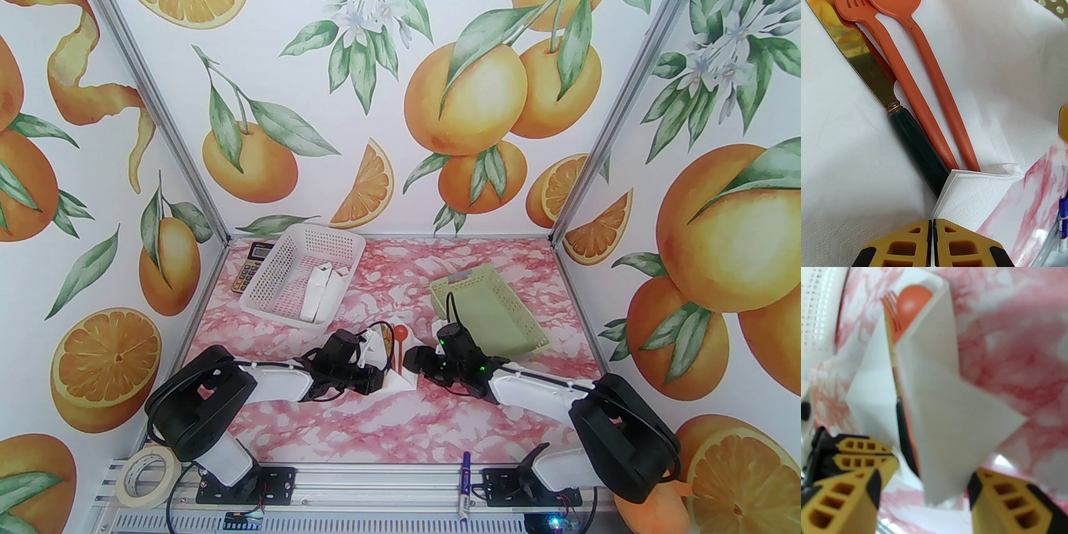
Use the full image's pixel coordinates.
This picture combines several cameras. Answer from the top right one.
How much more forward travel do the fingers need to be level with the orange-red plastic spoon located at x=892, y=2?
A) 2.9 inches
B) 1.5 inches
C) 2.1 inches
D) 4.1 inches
C
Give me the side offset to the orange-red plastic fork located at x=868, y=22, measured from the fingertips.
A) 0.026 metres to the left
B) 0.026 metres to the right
A
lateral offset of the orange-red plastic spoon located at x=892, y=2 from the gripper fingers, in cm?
1.6 centimetres to the left
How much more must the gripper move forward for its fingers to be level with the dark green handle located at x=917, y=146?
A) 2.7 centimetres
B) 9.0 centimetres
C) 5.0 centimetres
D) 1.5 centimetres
D
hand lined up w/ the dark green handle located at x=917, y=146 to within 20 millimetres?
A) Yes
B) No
B
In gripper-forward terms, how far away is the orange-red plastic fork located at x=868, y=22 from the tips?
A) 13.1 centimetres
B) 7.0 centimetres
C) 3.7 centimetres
C
